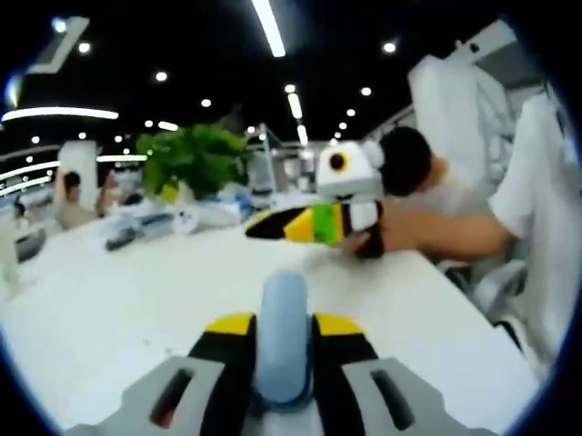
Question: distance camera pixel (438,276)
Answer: About 17.2 centimeters.

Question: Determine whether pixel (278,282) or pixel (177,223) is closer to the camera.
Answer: Pixel (278,282).

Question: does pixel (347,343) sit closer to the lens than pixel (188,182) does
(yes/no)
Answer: Yes.

